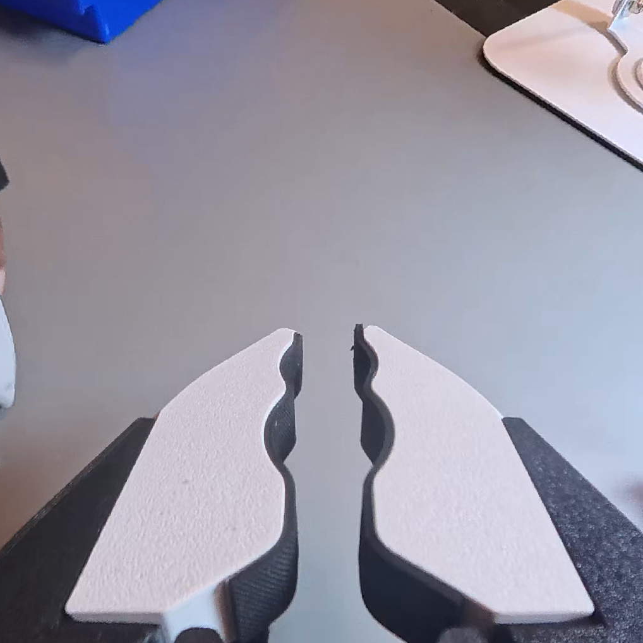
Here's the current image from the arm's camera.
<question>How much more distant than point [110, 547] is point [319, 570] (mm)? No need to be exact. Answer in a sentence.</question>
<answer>Behind point [110, 547], at a greater camera distance, sits point [319, 570], by 96 mm.</answer>
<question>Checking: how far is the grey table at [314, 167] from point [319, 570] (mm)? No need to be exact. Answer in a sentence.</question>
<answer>A string stretched from the grey table at [314, 167] to point [319, 570] would measure 200 mm.</answer>
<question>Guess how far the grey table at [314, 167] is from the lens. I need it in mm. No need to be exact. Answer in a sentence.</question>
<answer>Measured from the camera, the grey table at [314, 167] is 278 mm away.</answer>
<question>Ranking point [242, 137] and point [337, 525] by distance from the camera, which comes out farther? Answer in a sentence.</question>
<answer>Checking point [242, 137] against point [337, 525], the farther from the camera turns out to be point [242, 137].</answer>
